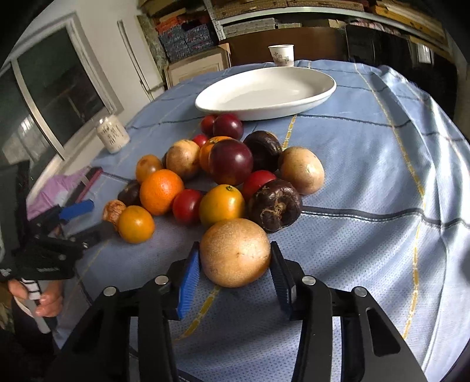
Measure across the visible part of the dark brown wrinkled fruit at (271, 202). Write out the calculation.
True size: about 3.5 cm
Opposite edges: (258, 189), (292, 223)
Size in the image = sqrt((292 - 258)^2 + (223 - 189)^2) = 48 px
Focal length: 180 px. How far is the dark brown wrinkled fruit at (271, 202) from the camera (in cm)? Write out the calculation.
Distance = focal length * true size / size in the image = 180 * 3.5 / 48 = 13.1 cm
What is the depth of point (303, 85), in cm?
29.5
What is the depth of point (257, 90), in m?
0.325
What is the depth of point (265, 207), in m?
0.121
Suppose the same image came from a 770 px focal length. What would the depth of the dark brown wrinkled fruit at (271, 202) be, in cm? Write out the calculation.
Distance = focal length * true size / size in the image = 770 * 3.5 / 48 = 56.1 cm
